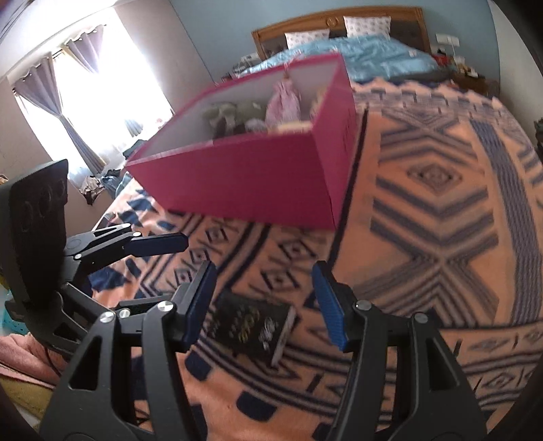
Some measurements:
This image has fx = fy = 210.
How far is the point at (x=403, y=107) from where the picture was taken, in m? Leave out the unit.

0.259

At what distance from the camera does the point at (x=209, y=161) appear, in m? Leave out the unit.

0.169

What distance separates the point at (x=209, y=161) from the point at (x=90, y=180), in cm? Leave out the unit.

230.8

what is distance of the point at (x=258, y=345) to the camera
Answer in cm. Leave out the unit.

13.0

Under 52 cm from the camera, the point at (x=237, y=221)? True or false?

true

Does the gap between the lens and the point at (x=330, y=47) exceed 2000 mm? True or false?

false

